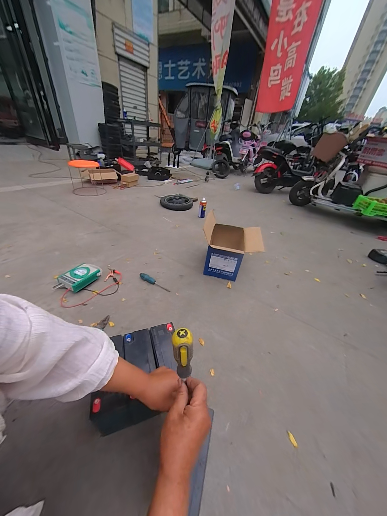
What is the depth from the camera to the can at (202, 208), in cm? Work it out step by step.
Opposite edges: (203, 198), (200, 218)
Physical size parallel to the image plane ≈ 19.5 cm
Size in pixels = √((203 - 200)² + (218 - 198)²) = 20 px
Focal length ≈ 180 px
Distance = focal length × physical size / size in pixels = 180 × 19.5 / 20 = 175.5 cm
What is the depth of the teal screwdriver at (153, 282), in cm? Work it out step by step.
Opposite edges: (139, 274), (170, 291)
Physical size parallel to the image plane ≈ 18.3 cm
Size in pixels = √((170 - 139)² + (291 - 274)²) = 35 px
Distance = focal length × physical size / size in pixels = 180 × 18.3 / 35 = 94.1 cm
